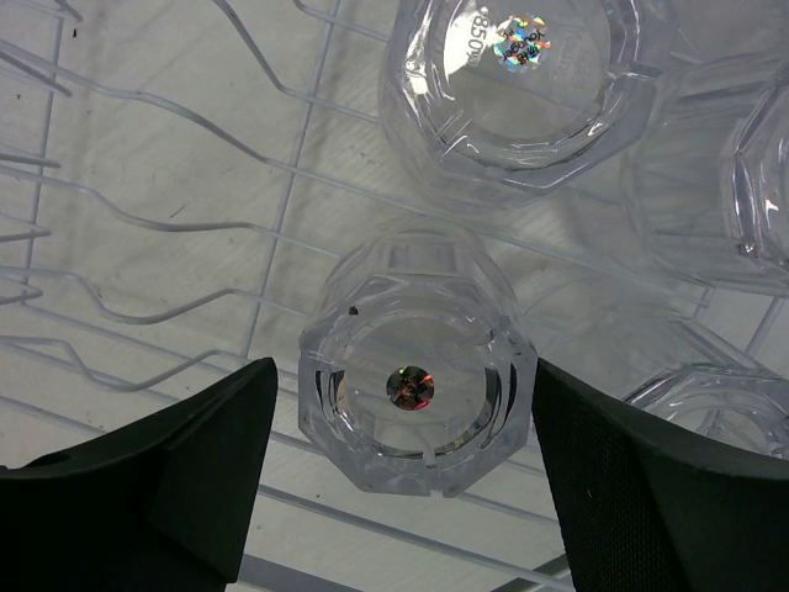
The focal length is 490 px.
How far is the dish rack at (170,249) from my fingertips? Reply in plain English.
15.5 cm from the fingertips.
